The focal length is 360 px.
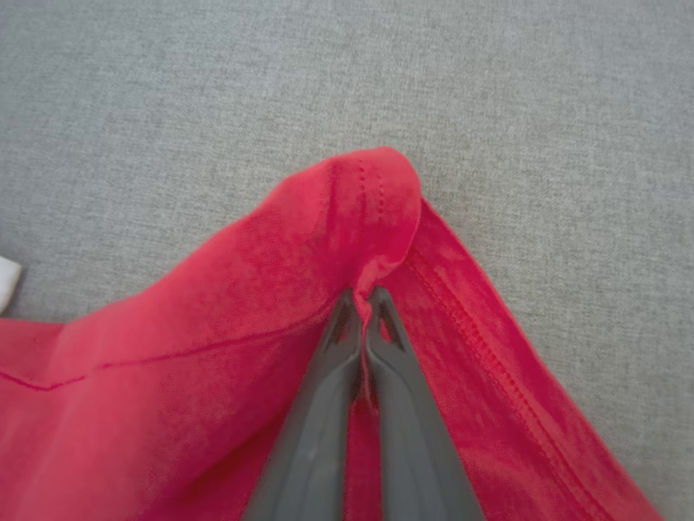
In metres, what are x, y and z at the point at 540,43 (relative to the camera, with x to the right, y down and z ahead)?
(0.076, -0.085, 0.137)

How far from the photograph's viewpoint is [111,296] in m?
0.13

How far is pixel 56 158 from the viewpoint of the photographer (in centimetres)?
14.7

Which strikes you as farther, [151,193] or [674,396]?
[151,193]

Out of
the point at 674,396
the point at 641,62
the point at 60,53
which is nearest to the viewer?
the point at 674,396

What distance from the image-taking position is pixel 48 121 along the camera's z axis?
15.4 cm

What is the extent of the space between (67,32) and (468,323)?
216 millimetres

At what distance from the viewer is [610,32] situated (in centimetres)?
13.5

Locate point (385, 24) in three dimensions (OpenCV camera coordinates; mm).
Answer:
(16, -96, 149)

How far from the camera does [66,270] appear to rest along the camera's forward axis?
0.432 ft

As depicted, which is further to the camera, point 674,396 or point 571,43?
point 571,43

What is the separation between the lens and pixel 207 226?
0.424ft

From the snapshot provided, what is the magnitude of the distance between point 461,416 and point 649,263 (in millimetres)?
80

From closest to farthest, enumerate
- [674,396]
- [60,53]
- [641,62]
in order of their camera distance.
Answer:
[674,396] < [641,62] < [60,53]

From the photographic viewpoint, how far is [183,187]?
0.14m

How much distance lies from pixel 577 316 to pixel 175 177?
0.15 metres

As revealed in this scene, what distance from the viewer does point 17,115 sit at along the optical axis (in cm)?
15.8

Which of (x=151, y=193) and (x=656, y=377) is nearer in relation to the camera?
(x=656, y=377)

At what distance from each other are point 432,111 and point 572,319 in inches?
3.47

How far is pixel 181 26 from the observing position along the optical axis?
16.2 centimetres

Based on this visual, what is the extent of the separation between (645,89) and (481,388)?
0.13 meters

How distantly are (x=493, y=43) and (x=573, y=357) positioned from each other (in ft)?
0.40

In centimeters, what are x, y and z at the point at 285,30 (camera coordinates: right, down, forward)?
(-2.5, -9.5, 15.4)
